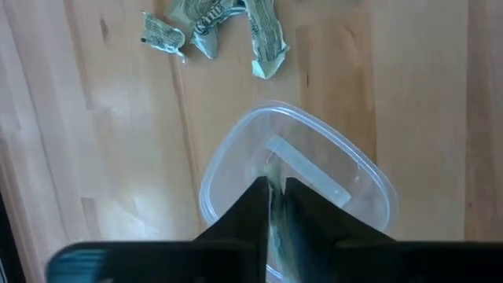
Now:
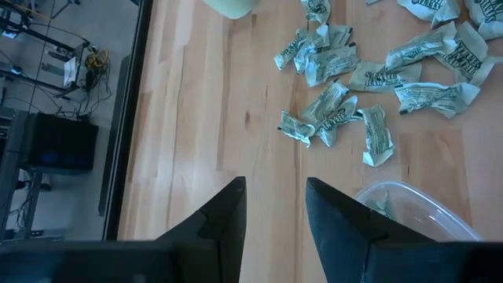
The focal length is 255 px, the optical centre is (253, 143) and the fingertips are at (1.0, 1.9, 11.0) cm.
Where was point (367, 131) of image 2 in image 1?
[252, 29]
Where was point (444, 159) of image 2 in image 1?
[349, 59]
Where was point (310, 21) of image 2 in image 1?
out of view
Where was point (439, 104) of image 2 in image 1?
out of view
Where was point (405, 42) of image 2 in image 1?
out of view
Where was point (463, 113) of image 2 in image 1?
out of view
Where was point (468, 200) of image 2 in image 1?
[374, 112]
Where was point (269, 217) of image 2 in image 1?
[160, 160]
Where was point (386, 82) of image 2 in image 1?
out of view
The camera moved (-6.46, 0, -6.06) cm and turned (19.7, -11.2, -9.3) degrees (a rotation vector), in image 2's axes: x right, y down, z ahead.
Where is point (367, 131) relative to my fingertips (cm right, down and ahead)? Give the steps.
Same point in image 1: (252, 29)
Lens distortion: small
With the camera's turn undone = (252, 29) rotated by (-19.7, 11.2, 9.3) degrees = (311, 127)
Shift in x = 311 - 367 = -56 px
Pixels from centre = 311 - 253 = 58 px
Depth = (focal length * move right - pixels from centre * move ahead) / shift = (255 * (-6.46) - 58 * (-6.06)) / (-56) = (-1647.3 - (-351.48)) / (-56) = -1295.82 / (-56) = 23.1 cm
Right of the camera = (x - centre x) * depth / focal length = (367 - 253) * 23.1 / 255 = 10.3 cm
Down from the camera = (y - centre y) * depth / focal length = (131 - 143) * 23.1 / 255 = -1.1 cm
Offset = (right, down, depth) - fingertips = (10.3, -1.1, 23.1) - (1.0, 1.9, 11.0) = (9.3, -3.0, 12.1) cm
Would the fingertips close on that exact spot? no
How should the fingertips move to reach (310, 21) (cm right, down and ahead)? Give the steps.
Same point in image 1: out of view, so can't triangulate
Estimated depth ≈ 30.0 cm
Right of the camera = (x - centre x) * depth / focal length = (310 - 253) * 30.0 / 255 = 6.7 cm
Down from the camera = (y - centre y) * depth / focal length = (21 - 143) * 30.0 / 255 = -14.4 cm
Offset = (right, down, depth) - fingertips = (6.7, -14.4, 30.0) - (1.0, 1.9, 11.0) = (5.7, -16.3, 19.0) cm
Would the fingertips close on that exact spot? no
